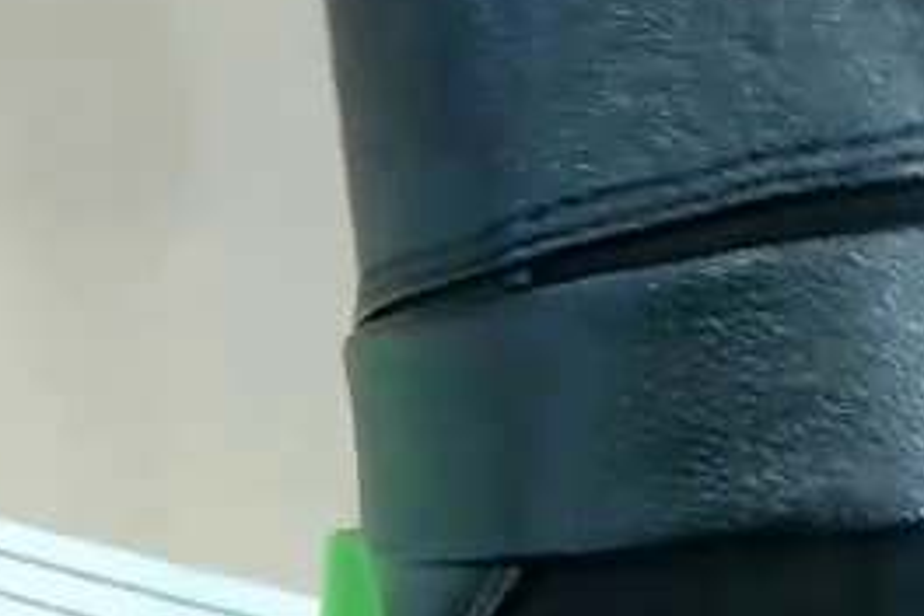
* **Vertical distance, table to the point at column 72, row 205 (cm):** 0.0
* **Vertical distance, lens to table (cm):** 31.3
